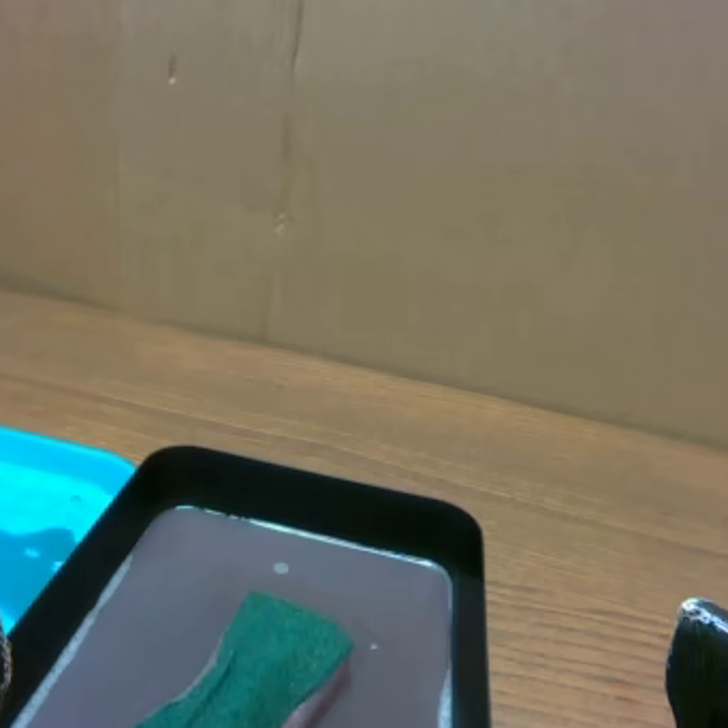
(1) How far are you from the black tray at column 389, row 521? Measure from the fingertips. Use cm. Answer in a sentence.
Solution: The straight-line distance between the gripper tips and the black tray is 30.2 centimeters.
(2) How far away from the viewer does the green sponge sit? Use cm. Answer in a sentence.
Solution: From the viewpoint of this photo, the green sponge is 25.4 centimeters away.
(3) Do you need to move left to be aligned with the green sponge? (Y/N)
Solution: Y.
